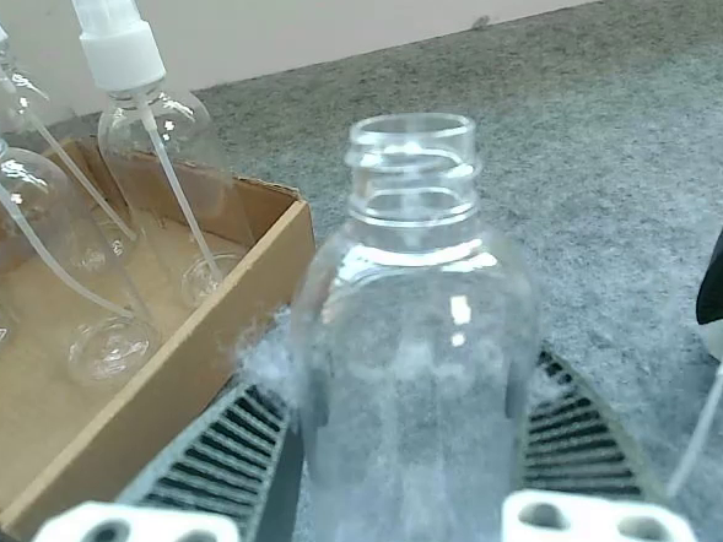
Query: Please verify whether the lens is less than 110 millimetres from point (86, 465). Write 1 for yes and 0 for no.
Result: 0
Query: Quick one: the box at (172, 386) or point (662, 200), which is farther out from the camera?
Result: point (662, 200)
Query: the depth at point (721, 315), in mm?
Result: 185 millimetres
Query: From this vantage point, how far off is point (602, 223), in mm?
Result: 264 millimetres
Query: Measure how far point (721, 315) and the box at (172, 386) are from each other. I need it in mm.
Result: 184 millimetres
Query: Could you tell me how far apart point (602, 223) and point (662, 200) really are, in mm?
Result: 35 millimetres
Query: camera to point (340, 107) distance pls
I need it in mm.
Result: 365 millimetres
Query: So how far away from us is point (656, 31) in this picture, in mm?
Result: 395 millimetres
